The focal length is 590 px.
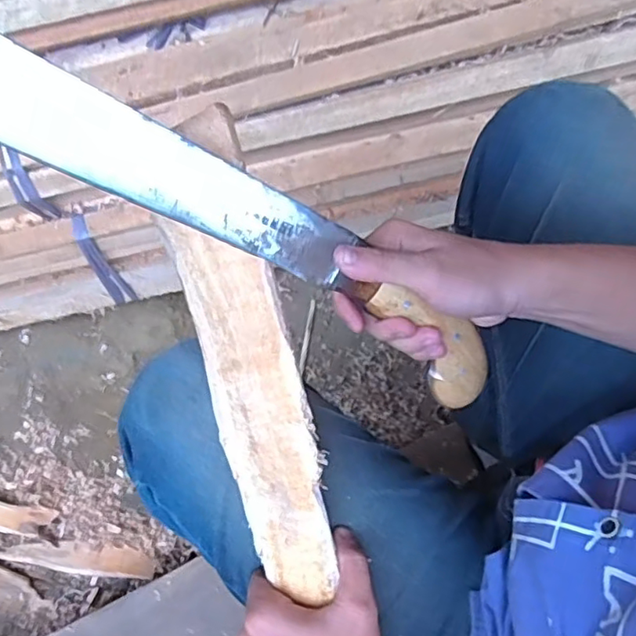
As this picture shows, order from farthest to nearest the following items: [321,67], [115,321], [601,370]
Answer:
[115,321], [321,67], [601,370]

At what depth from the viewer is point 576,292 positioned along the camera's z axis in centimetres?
36.4

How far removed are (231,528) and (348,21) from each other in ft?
1.90

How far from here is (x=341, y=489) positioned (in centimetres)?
37.2

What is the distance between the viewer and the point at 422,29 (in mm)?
694

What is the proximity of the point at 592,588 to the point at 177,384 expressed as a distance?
0.861 ft

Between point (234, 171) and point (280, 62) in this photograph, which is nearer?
point (234, 171)

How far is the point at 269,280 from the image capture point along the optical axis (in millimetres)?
345

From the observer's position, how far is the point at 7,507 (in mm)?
938

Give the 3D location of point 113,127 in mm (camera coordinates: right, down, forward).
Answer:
(-101, -90, 301)

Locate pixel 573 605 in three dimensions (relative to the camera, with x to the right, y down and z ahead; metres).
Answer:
(0.133, 0.153, 0.298)

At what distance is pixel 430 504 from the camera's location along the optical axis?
40.8 centimetres

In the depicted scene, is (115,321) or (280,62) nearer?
(280,62)

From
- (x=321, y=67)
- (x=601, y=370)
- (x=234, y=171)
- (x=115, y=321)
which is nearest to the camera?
(x=234, y=171)

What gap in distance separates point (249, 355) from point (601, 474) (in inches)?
8.90

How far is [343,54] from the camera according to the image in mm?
701

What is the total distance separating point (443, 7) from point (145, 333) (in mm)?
606

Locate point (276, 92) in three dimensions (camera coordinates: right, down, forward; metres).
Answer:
(-0.051, -0.242, 0.704)

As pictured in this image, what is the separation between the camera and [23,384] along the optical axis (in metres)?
0.97

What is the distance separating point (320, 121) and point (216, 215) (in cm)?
41.7

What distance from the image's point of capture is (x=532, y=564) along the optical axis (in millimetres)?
324

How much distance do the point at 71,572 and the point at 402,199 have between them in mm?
774
